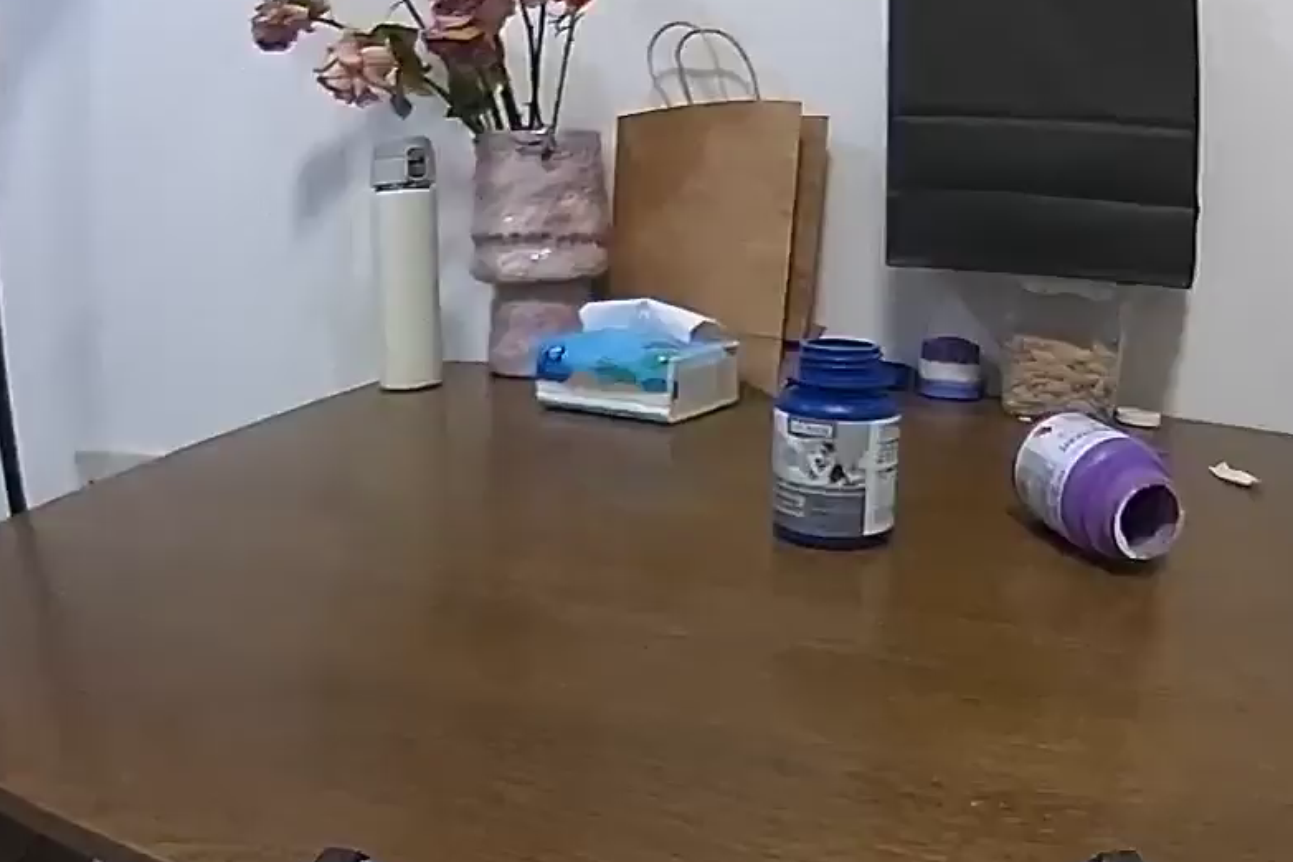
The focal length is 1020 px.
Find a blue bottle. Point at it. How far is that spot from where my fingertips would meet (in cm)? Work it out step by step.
Where the fingertips would meet: pixel (738, 861), depth ≈ 12.9 cm
Blue bottle: pixel (833, 418), depth ≈ 47.9 cm
Forward = object depth - fingertip depth = 47.9 - 12.9 = 35.0 cm
Right of the fingertips ≈ 4.8 cm
Down from the fingertips ≈ -11.4 cm
Straight-line distance = √(forward² + right² + down²) = √(35.0² + 4.8² + (-11.4)²) = 37.1 cm
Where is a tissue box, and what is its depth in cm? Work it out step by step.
Pixel: (641, 357)
Edge pixels: (540, 345), (737, 372)
Size in the image = √((737 - 540)² + (372 - 345)²) = 199 px
Real size ≈ 15.9 cm
Depth = focal length · real size / size in the image = 1020 · 15.9 / 199 = 81.5 cm
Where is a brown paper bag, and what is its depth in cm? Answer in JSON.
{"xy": [714, 208], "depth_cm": 86.2}
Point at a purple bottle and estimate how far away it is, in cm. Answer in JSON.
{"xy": [1090, 478], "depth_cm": 48.4}
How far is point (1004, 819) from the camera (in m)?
0.291
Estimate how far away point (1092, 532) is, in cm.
48.5
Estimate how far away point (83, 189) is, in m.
1.179
